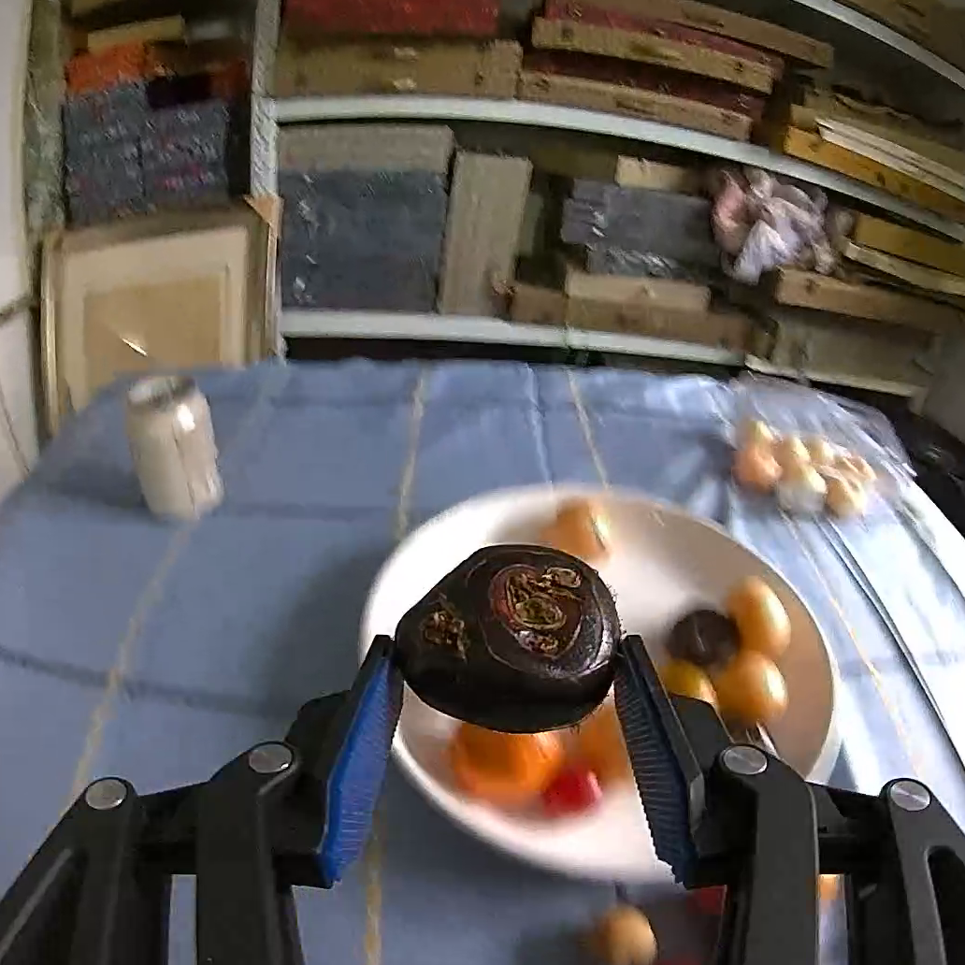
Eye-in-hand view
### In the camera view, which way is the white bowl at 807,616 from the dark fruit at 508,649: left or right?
right

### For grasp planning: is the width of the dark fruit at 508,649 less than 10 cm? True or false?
true

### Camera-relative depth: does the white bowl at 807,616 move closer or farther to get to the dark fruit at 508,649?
closer

